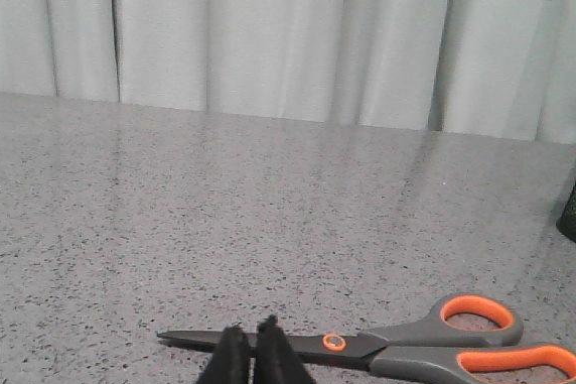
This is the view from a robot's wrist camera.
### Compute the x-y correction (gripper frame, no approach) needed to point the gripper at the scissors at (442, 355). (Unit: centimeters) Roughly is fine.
right by 9 centimeters / down by 7 centimeters

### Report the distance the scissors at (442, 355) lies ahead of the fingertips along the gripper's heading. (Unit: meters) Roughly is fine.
0.09 meters

